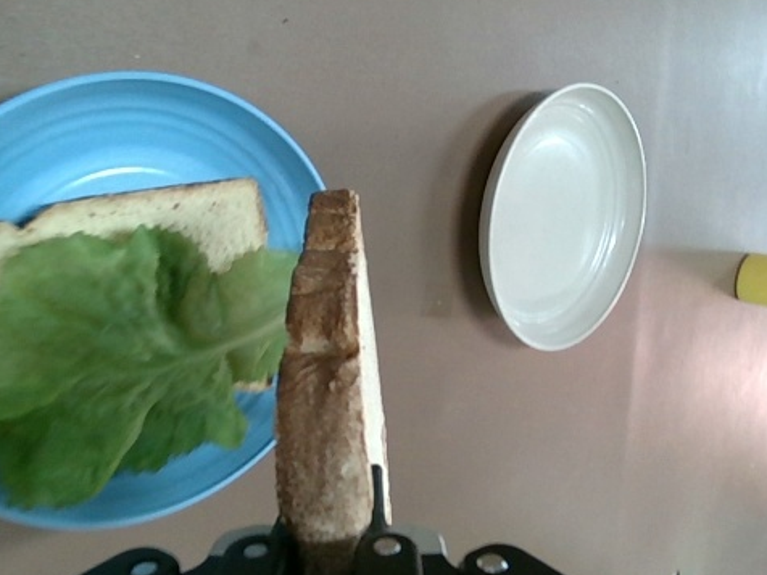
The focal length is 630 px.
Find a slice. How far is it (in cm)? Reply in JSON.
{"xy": [329, 384], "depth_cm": 12.9}
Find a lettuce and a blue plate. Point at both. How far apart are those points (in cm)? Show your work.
Lettuce: at (107, 351), depth: about 25.3 cm
Blue plate: at (118, 131), depth: about 26.5 cm
Gap across the image: about 9.3 cm
Depth gap = 26.5 - 25.3 = 1.2 cm
Distance = sqrt(gap across the image^2 + depth gap^2) = sqrt(9.3^2 + 1.2^2) = 9.4 cm
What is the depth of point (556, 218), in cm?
48.6
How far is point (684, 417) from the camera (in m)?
0.735
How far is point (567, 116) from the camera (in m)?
0.461
